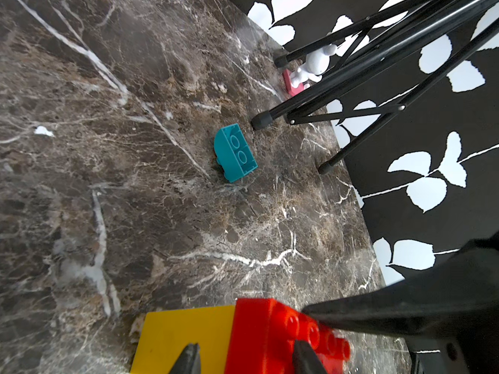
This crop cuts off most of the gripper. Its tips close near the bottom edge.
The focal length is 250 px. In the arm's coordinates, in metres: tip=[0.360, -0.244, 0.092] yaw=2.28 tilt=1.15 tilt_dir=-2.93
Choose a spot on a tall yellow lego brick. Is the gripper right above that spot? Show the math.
Tall yellow lego brick: at (173, 329)
Where the gripper would land: (240, 352)
Error right in the picture: about 0.001 m
Error up in the picture: about 0.009 m
Picture right, in the arm's axes = (cos(yaw), sin(yaw)) = (cos(2.28), sin(2.28)) = (-0.651, 0.759)
Picture up, in the arm's axes = (-sin(yaw), cos(yaw)) = (-0.759, -0.651)
Move = error right * picture right + error up * picture up = 0.001 * (-0.651, 0.759) + 0.009 * (-0.759, -0.651) = (-0.007, -0.005) m
New position = tip + move = (0.360, -0.244) + (-0.007, -0.005) = (0.353, -0.249) m
Distance to move = sqrt((-0.007)^2 + (-0.005)^2) = 0.009 m
Lined up (within 0.02 m)? 0.009 < 0.02, so yes
